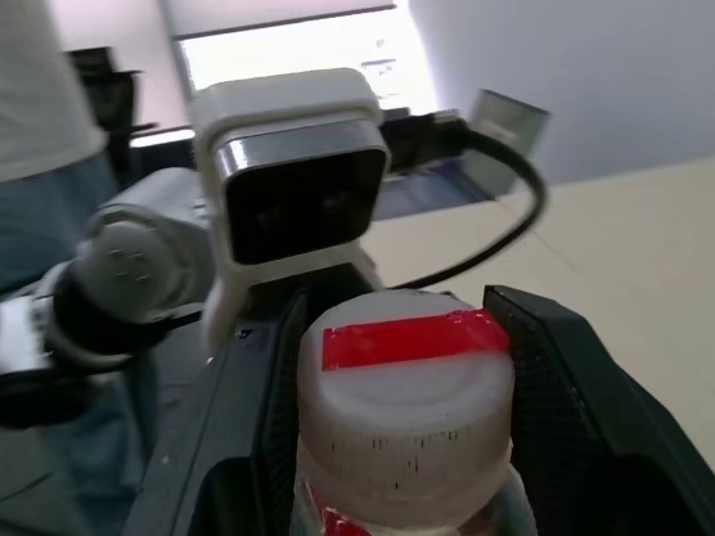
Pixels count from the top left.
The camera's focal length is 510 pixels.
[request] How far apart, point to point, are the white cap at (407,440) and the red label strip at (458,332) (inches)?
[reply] Approximately 0.8 in.
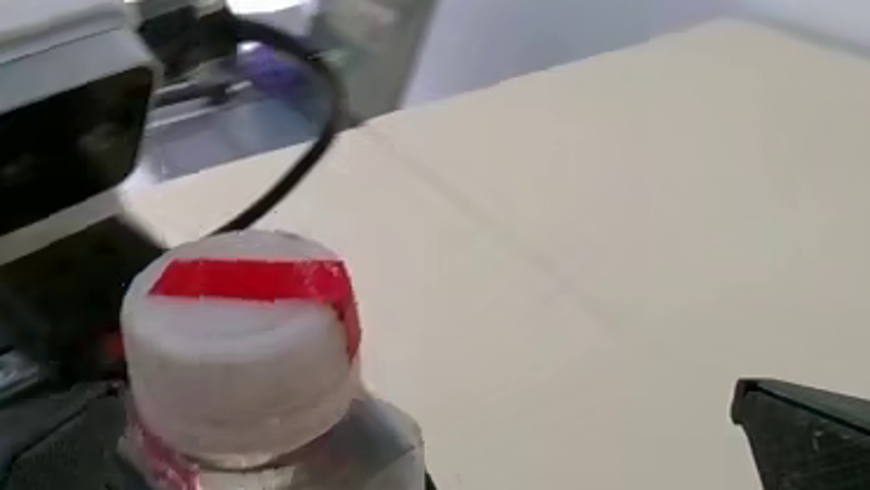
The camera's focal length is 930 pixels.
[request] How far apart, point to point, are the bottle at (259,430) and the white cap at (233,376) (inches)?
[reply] Approximately 0.4 in.
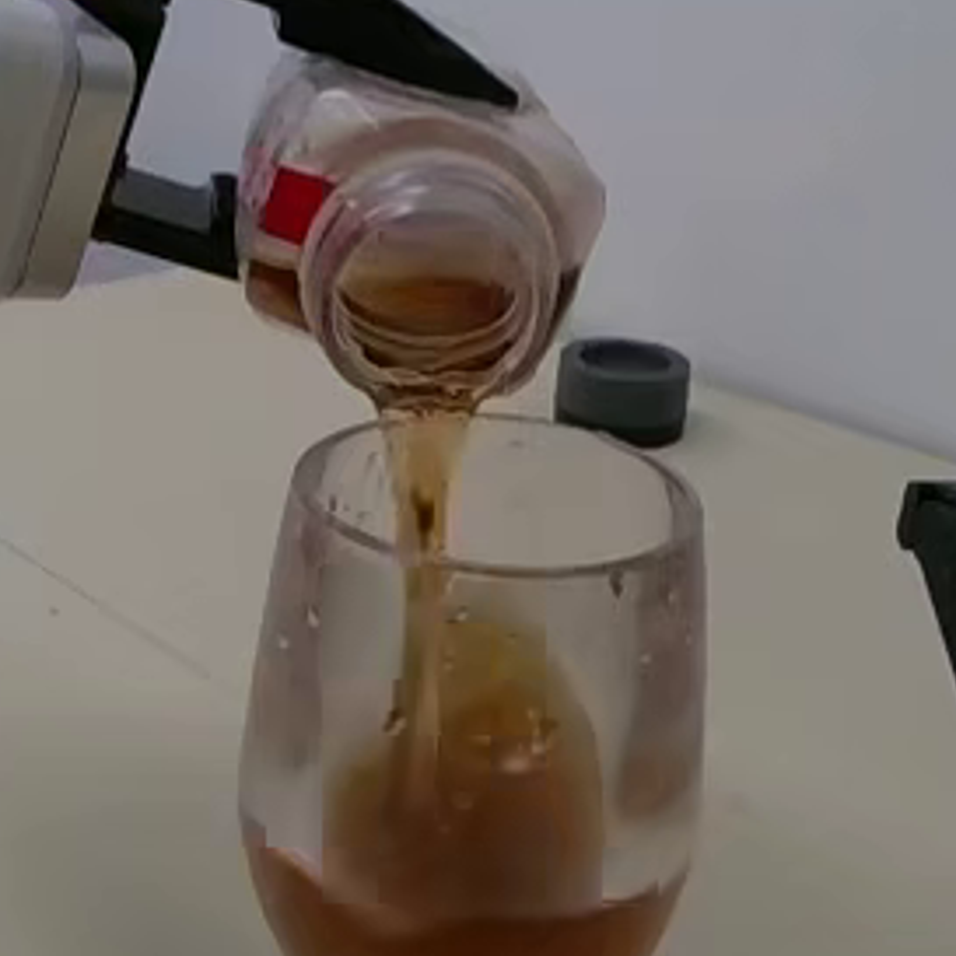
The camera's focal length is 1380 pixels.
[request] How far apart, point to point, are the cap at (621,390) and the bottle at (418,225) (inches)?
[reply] Approximately 17.5 in.
